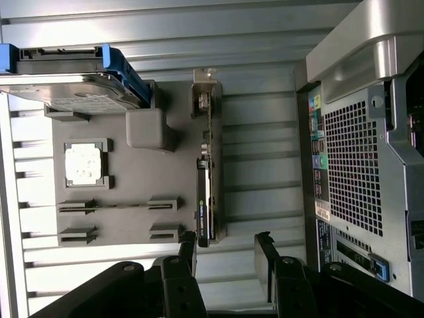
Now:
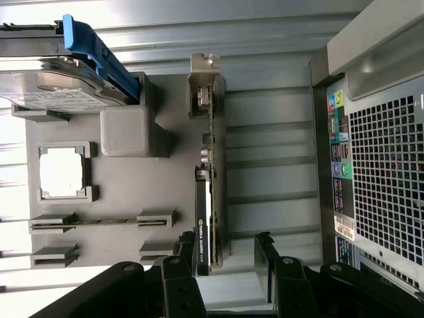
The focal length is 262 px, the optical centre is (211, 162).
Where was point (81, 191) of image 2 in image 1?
[100, 180]
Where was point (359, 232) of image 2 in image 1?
[332, 213]
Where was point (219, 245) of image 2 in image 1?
[217, 225]
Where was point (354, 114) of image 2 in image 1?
[328, 115]
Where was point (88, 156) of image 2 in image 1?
[106, 150]
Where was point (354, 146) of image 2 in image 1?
[328, 141]
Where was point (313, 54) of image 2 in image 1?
[296, 64]
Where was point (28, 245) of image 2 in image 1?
[52, 227]
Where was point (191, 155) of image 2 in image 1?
[193, 149]
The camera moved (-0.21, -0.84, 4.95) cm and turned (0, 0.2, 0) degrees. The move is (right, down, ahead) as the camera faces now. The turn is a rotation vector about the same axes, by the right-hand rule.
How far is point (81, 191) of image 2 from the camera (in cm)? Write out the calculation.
In image 1: (100, 180)
Lens distortion: small
With the camera's turn undone = (100, 180) rotated by (0, -0.2, 0) degrees = (99, 180)
Shift in x = 99 - 81 = 18 px
Pixels from centre = 99 - 211 = -112 px
Depth = (focal length · move right - pixels from centre · move ahead) / shift = (262 · (-0.21) - (-112) · 4.95) / 18 = (-55.02 - (-554.4)) / 18 = 499.38 / 18 = 27.7 cm
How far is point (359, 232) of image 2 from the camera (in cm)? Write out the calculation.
In image 1: (332, 213)
Lens distortion: small
With the camera's turn undone = (332, 213) rotated by (0, -0.2, 0) degrees = (331, 213)
Shift in x = 331 - 359 = -28 px
Pixels from centre = 331 - 211 = 120 px
Depth = (focal length · move right - pixels from centre · move ahead) / shift = (262 · (-0.21) - 120 · 4.95) / (-28) = (-55.02 - 594) / (-28) = -649.02 / (-28) = 23.2 cm
